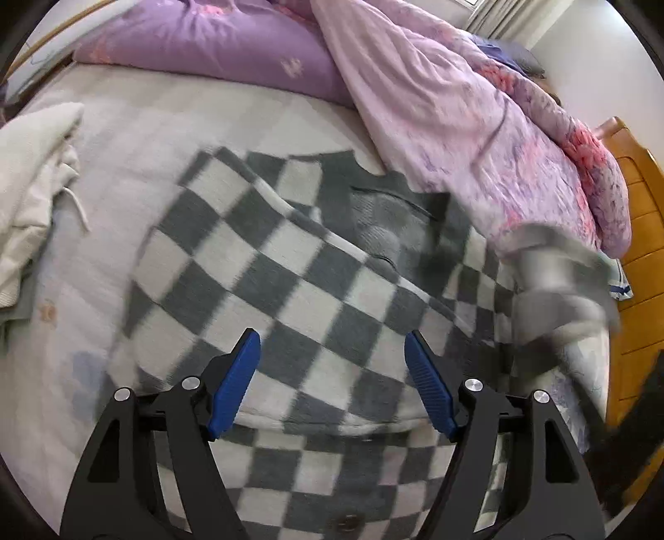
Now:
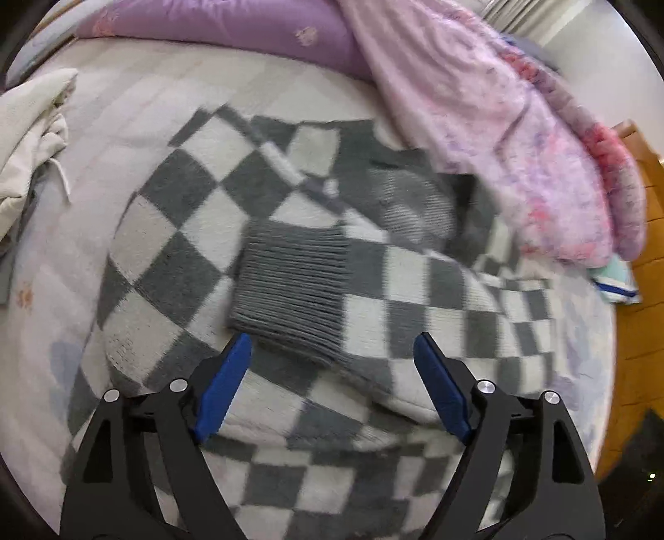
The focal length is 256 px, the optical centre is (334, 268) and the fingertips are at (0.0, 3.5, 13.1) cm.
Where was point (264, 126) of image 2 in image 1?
[257, 162]
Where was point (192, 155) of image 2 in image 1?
[198, 194]
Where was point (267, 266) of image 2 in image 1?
[264, 285]
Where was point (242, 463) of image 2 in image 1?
[244, 447]
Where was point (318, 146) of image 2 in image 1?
[304, 178]
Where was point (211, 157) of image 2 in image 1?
[214, 195]
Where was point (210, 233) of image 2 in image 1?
[216, 259]
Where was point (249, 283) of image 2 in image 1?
[250, 299]
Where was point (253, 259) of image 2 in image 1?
[252, 279]
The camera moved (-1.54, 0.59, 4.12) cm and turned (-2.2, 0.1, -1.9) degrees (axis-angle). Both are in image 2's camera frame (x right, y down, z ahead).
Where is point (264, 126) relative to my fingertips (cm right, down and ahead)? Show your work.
Same point in image 1: (257, 162)
Lens distortion: too large to triangulate
Depth ≈ 22.3 cm
Right of the camera ≈ -7.1 cm
Down from the camera ≈ -14.4 cm
From the fingertips = (right, down, depth) - fingertips = (-7.1, -14.4, 22.3) - (0.0, 3.5, 13.1) = (-7.1, -17.9, 9.2) cm
Would closing now pinch that exact spot? no
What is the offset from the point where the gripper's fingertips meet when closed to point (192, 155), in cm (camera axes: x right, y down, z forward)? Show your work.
Same point in image 1: (198, 194)
Lens distortion: too large to triangulate
Depth ≈ 17.3 cm
Right of the camera ≈ -11.8 cm
Down from the camera ≈ -9.4 cm
From the fingertips = (right, down, depth) - fingertips = (-11.8, -9.4, 17.3) - (0.0, 3.5, 13.1) = (-11.8, -12.9, 4.2) cm
Would closing now pinch that exact spot? no
